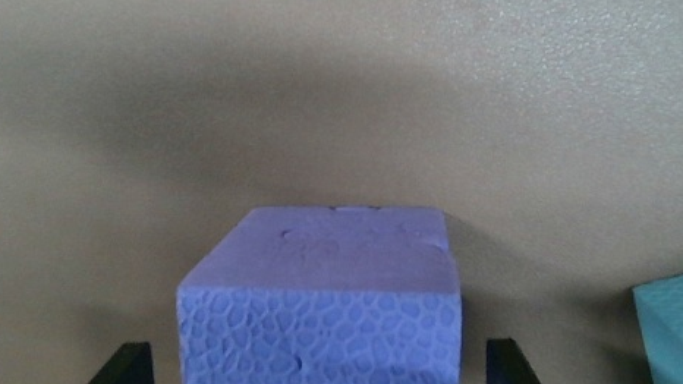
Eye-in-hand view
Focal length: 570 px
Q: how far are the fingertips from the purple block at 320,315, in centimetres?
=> roughly 5.9 centimetres
